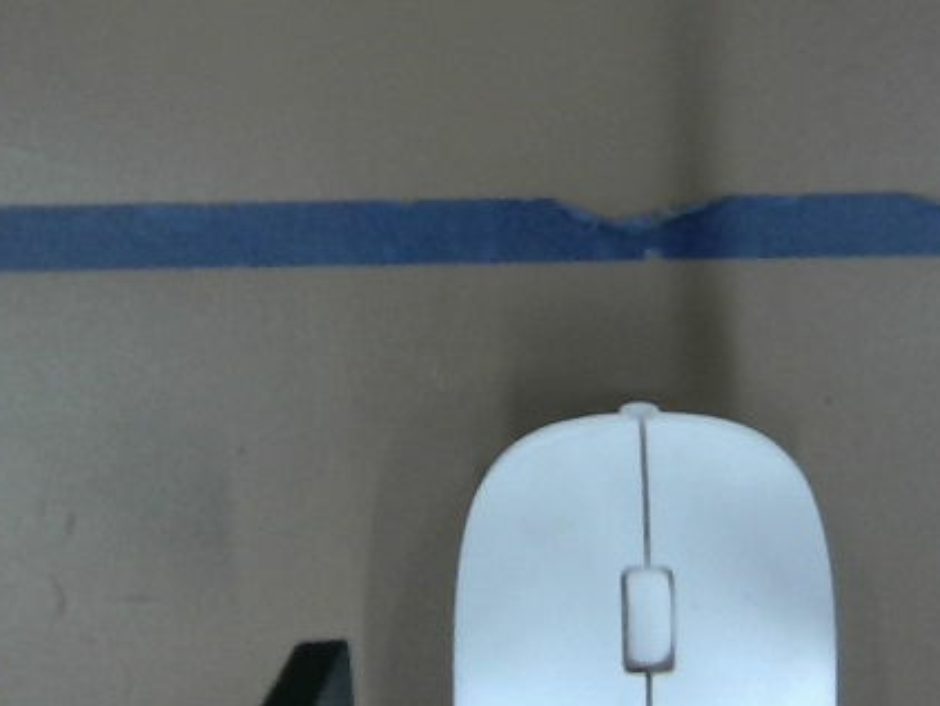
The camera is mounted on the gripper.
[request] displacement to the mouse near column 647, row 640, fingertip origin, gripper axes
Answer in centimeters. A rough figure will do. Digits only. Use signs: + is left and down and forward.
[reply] 0, -1, -1
